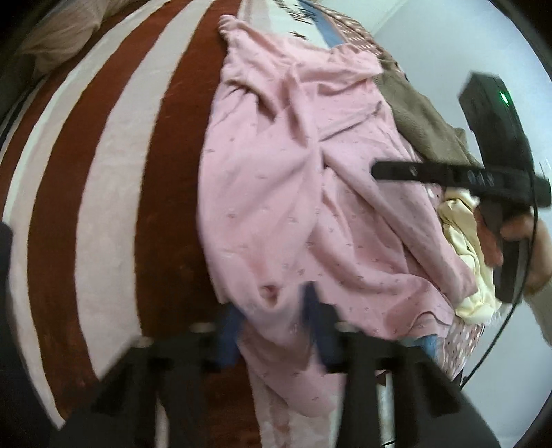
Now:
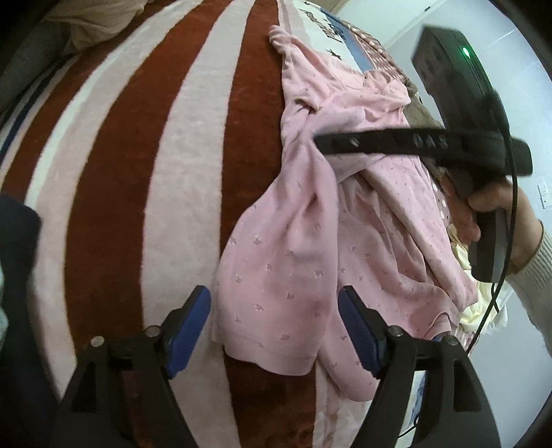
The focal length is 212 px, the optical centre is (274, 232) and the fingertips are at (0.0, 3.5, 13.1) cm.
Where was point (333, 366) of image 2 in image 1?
[265, 377]
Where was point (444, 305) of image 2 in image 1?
[430, 300]
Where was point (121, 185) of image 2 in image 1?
[64, 194]
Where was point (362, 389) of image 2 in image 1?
[309, 405]
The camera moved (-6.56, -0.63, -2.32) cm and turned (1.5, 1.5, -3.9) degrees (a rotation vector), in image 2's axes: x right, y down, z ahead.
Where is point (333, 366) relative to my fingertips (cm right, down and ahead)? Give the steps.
Same point in image 1: (265, 377)
Lens distortion: too large to triangulate
Estimated depth ~ 14.7 cm
Right of the camera ~ 5.0 cm
Down from the camera ~ 11.2 cm
From the fingertips = (right, down, depth) - fingertips = (5.0, 11.2, 14.7) - (0.0, 3.5, 13.1) = (5.0, 7.7, 1.6) cm
Between the fingers? no
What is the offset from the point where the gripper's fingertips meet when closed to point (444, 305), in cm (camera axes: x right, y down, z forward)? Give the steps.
Same point in image 1: (430, 300)
Lens distortion: too large to triangulate
Estimated depth ~ 18.9 cm
Right of the camera ~ 21.3 cm
Down from the camera ~ 9.0 cm
From the fingertips = (right, down, depth) - fingertips = (21.3, 9.0, 18.9) - (0.0, 3.5, 13.1) = (21.3, 5.5, 5.8) cm
Between the fingers? no
